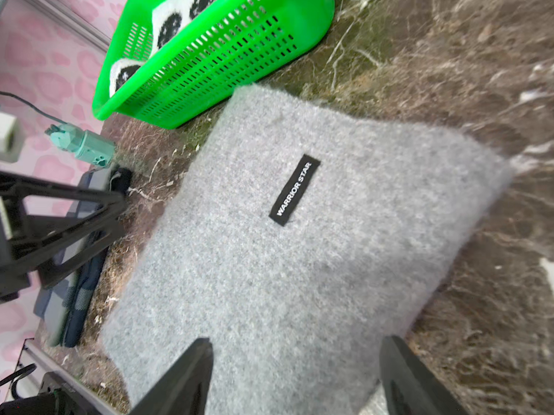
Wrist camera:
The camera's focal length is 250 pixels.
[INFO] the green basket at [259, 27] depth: 9 in
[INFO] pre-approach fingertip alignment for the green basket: left by 1 in; up by 5 in
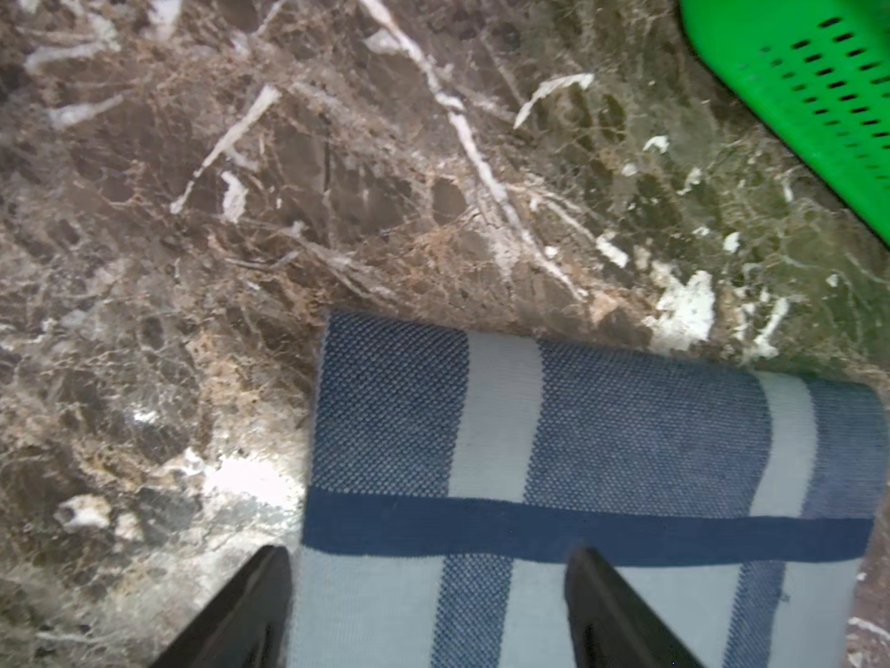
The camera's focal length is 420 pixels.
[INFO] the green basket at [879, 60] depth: 5 in
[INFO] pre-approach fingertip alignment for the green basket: right by 6 in; up by 4 in
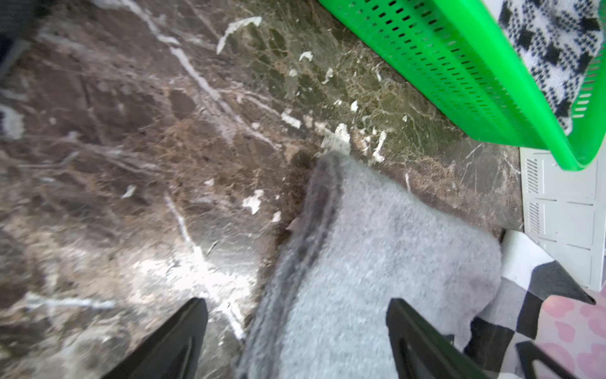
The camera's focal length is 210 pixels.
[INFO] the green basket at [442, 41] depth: 6 in
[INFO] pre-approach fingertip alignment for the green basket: right by 4 in; up by 4 in
